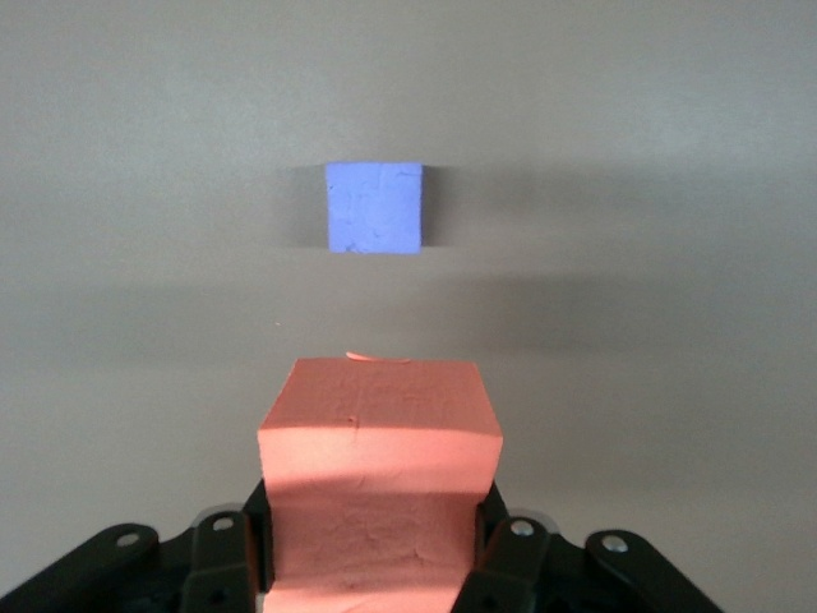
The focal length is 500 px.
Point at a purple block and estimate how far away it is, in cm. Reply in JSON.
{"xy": [373, 197], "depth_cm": 32.0}
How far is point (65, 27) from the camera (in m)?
0.344
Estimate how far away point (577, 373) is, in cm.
41.9
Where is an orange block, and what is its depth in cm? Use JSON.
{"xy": [381, 447], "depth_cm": 12.4}
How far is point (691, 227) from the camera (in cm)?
38.3
